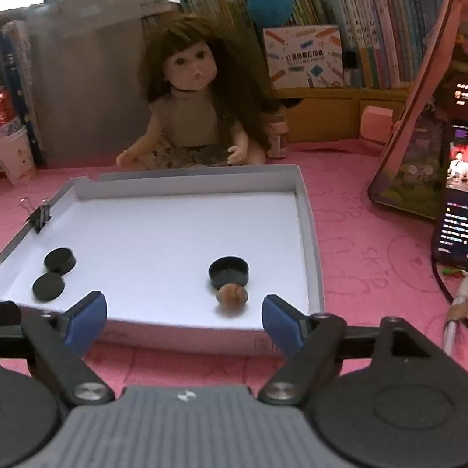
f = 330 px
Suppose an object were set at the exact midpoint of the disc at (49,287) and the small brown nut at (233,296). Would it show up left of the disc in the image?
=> no
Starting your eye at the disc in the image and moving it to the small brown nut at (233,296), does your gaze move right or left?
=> right
